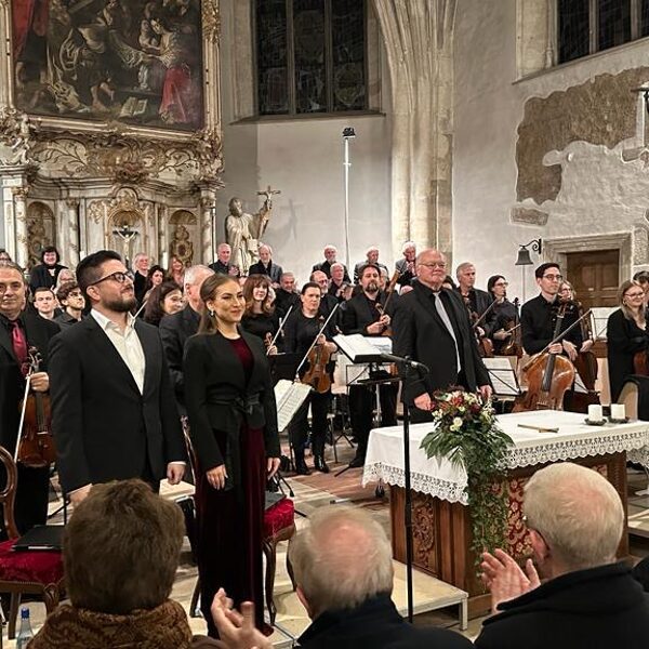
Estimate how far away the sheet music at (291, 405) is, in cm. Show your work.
Opposite edges: (309, 385), (278, 431)
Physical span across the line of sight ≈ 32.5 cm
Apparent span = √((309 - 278)² + (431 - 385)²) = 55 px
Focal length ≈ 840 px
Depth = focal length · physical span / apparent span = 840 · 32.5 / 55 = 496.4 cm
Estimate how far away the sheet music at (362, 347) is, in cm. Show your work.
Opposite edges: (333, 340), (391, 340)
Physical span across the line of sight ≈ 33.2 cm
Apparent span = 391 - 333 = 58 px
Depth = focal length · physical span / apparent span = 840 · 33.2 / 58 = 480.8 cm
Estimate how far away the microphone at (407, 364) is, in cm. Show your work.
Opposite edges: (381, 358), (428, 368)
Physical span across the line of sight ≈ 22.2 cm
Apparent span = √((428 - 381)² + (368 - 358)²) = 48 px
Depth = focal length · physical span / apparent span = 840 · 22.2 / 48 = 388.5 cm
